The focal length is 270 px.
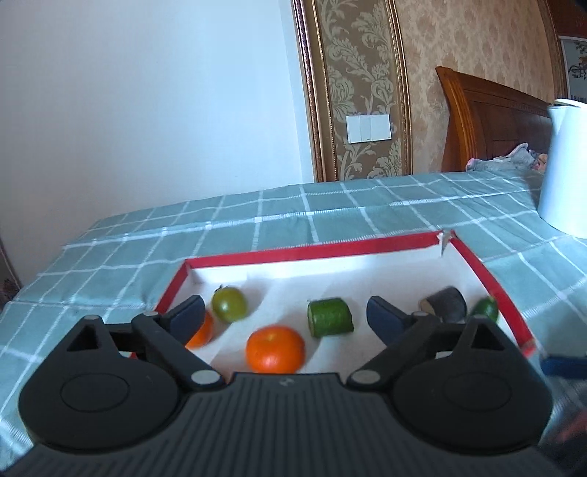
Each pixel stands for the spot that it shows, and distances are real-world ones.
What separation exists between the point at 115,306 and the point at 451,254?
420 millimetres

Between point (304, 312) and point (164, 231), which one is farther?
point (164, 231)

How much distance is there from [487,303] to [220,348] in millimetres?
234

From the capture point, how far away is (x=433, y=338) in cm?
7.9

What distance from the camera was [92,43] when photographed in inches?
21.39

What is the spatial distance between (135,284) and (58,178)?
698 mm

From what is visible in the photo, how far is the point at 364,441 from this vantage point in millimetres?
39

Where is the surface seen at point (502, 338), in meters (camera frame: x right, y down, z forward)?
(0.074, 0.036, 0.066)

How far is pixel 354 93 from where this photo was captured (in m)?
0.78

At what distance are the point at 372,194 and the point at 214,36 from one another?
676 millimetres

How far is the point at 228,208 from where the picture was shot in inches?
22.03

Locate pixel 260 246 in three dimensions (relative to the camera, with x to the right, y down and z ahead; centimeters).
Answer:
(-3.7, 2.1, 39.7)

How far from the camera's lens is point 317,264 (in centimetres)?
30.5

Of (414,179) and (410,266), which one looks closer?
(410,266)

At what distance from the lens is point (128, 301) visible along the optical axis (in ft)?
0.98

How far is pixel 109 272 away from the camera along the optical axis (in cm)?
36.9

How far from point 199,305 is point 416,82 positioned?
1129 mm

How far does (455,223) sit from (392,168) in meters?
0.60

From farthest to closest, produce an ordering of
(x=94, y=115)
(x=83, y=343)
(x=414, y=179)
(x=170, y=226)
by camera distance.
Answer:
(x=94, y=115)
(x=414, y=179)
(x=170, y=226)
(x=83, y=343)

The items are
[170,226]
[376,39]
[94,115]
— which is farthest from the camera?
[376,39]

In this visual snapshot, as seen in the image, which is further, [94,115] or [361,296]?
[94,115]

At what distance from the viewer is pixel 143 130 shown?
72.4cm

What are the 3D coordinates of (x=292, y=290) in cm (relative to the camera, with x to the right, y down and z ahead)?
(0.7, 6.3, 28.7)
